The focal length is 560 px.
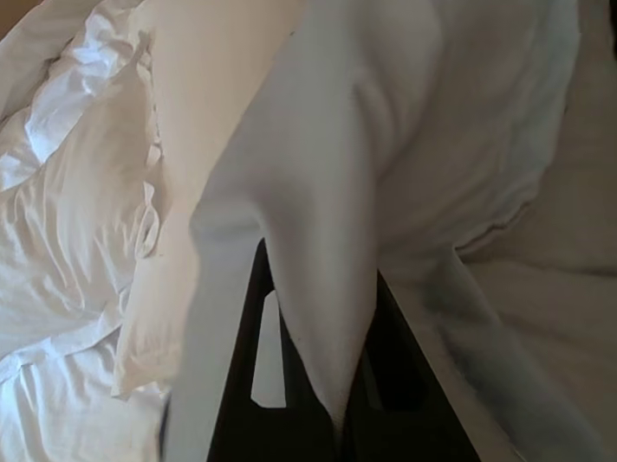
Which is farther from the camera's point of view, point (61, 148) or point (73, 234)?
point (61, 148)

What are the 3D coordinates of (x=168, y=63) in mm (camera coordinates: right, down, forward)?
(-222, -263, 876)

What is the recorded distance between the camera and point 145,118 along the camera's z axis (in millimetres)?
882

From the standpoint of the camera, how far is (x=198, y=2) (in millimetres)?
901

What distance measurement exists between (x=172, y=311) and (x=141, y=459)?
0.701ft

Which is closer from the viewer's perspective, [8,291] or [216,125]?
[216,125]

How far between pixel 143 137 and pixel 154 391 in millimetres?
387

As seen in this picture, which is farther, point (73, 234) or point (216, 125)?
point (73, 234)

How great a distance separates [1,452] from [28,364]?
15.5cm

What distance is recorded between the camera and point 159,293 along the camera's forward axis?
2.328ft

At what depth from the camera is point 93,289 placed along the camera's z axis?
85.5 cm

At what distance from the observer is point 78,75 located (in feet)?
4.25

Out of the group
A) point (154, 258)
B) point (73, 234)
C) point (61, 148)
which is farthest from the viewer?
point (61, 148)

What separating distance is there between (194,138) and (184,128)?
0.03 metres

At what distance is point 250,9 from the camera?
0.84 m

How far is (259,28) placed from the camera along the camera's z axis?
0.81m

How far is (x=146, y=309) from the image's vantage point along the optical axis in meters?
0.72

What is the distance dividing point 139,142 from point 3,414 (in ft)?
1.78

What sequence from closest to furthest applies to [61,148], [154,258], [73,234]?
[154,258] → [73,234] → [61,148]

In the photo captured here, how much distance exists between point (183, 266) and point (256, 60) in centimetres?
30.5

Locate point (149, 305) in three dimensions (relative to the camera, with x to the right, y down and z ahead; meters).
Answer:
(-0.211, 0.098, 0.717)

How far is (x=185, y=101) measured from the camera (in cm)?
80.1

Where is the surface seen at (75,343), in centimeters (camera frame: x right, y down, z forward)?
(-40.0, 19.1, 91.8)
